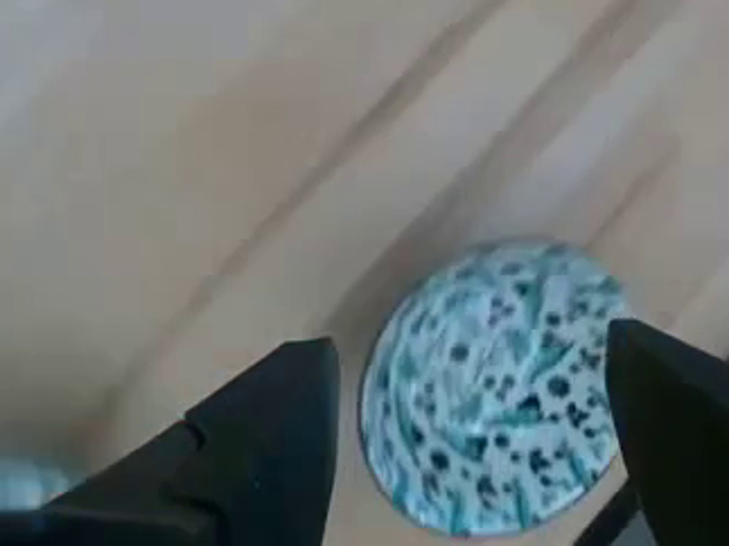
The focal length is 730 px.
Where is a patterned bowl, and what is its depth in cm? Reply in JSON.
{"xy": [490, 445], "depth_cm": 28.3}
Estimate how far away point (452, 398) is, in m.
0.275
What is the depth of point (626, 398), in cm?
9.8
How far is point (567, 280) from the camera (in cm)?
28.0
